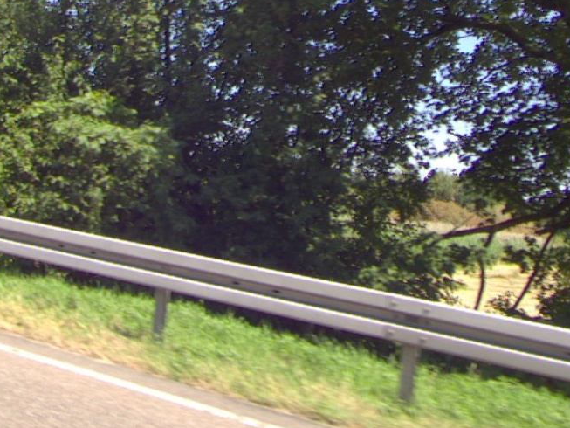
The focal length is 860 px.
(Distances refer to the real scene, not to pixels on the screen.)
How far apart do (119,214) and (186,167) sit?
1324 millimetres

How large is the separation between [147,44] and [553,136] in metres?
6.42

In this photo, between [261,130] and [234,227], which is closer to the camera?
[261,130]

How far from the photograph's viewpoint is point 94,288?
8.49 metres

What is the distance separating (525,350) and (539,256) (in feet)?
26.8

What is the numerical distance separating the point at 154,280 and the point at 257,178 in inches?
137

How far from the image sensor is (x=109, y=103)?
10156 millimetres

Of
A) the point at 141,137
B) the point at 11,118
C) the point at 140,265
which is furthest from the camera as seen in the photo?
the point at 11,118

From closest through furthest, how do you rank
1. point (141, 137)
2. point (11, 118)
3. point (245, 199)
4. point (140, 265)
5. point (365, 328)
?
point (365, 328), point (140, 265), point (141, 137), point (245, 199), point (11, 118)

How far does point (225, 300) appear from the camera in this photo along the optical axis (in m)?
6.66

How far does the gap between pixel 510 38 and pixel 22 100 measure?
945cm

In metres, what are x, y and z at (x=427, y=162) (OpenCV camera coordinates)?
(2.26, -0.84, 14.75)

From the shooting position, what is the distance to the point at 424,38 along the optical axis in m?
15.0

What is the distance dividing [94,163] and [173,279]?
441cm

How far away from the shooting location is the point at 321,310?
6365 mm

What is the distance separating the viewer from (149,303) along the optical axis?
8.26m

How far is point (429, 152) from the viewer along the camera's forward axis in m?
14.2

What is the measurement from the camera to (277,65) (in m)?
10.1

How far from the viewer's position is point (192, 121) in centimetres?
1061

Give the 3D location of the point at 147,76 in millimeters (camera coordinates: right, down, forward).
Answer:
(-1775, -1711, 10961)

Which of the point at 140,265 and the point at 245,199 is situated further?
the point at 245,199

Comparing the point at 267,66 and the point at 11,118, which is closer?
the point at 267,66

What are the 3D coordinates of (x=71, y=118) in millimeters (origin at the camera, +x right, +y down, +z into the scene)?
(-2495, -1064, 9741)
